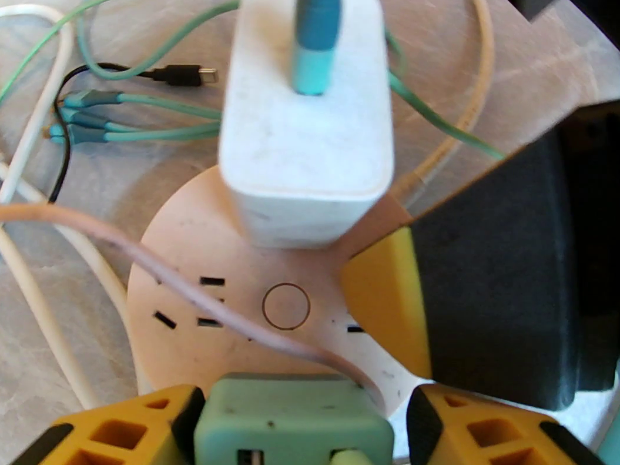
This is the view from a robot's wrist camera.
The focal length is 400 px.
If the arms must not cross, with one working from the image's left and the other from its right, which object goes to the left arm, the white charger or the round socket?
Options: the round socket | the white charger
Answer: the round socket
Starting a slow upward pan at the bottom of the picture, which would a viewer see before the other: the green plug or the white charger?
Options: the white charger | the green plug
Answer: the green plug
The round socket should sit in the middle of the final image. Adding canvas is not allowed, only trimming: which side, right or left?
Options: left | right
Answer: right
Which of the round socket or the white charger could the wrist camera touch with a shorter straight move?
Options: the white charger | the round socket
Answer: the white charger
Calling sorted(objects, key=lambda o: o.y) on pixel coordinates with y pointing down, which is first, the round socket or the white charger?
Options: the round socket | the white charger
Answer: the white charger
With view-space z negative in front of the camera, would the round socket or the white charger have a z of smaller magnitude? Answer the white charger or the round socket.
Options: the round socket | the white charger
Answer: the white charger
